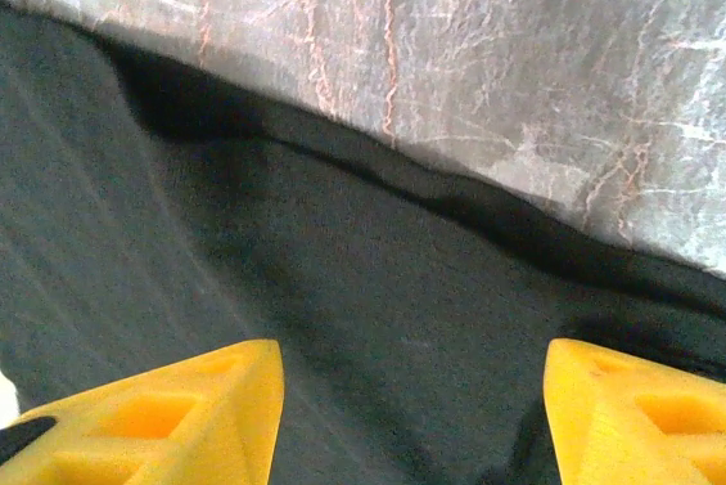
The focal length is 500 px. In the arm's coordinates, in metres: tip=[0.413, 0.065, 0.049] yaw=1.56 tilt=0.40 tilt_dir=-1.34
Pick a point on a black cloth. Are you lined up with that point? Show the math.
Black cloth: pixel (184, 215)
Where the gripper would land: (460, 267)
Gap right in the image ≈ -0.070 m
Gap up in the image ≈ 0.002 m
Image right, in the arm's axes = (cos(yaw), sin(yaw)) = (cos(1.56), sin(1.56)) = (0.011, 1.000)
Image up, in the arm's axes = (-sin(yaw), cos(yaw)) = (-1.000, 0.011)
Move = gap right · image right + gap up · image up = -0.070 · (0.011, 1.000) + 0.002 · (-1.000, 0.011) = (-0.003, -0.070) m
New position = tip + move = (0.413, 0.065) + (-0.003, -0.070) = (0.410, -0.005) m
Distance to move = √((-0.003)² + (-0.070)²) = 0.070 m
Lined up (within 0.02 m)? 0.070 ≥ 0.02, so no
